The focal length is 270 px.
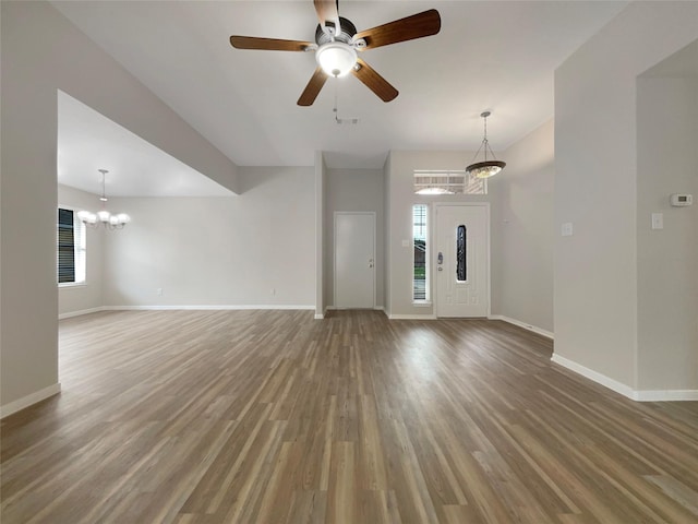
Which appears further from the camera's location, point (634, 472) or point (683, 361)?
point (683, 361)

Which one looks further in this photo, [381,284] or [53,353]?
[381,284]

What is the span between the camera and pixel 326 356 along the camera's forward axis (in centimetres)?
309

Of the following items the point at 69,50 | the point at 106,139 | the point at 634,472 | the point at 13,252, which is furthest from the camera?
the point at 106,139

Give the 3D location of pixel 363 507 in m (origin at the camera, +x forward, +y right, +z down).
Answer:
(1.17, 0.06, 1.07)

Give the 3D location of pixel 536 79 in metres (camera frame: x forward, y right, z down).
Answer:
(3.07, 2.15, -2.10)

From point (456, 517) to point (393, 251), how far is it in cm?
421

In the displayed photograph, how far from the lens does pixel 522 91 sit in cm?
330

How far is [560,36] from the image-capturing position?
2.47 metres

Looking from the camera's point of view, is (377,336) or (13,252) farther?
(377,336)

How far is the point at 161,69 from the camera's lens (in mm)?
2871

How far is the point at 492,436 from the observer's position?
5.44ft

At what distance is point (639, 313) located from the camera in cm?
210

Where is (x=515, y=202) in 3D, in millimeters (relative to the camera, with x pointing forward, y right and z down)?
(4688, 2925, -1045)

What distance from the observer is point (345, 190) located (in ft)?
20.1

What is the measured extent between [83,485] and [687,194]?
4.34 m

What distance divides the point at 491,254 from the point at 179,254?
680cm

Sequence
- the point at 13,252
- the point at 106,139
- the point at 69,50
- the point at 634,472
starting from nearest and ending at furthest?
the point at 634,472, the point at 13,252, the point at 69,50, the point at 106,139

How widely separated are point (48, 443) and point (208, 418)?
863 mm

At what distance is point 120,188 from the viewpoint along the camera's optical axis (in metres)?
5.54

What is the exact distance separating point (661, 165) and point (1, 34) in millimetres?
4942

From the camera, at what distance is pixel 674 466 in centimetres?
141

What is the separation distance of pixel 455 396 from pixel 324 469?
4.07ft
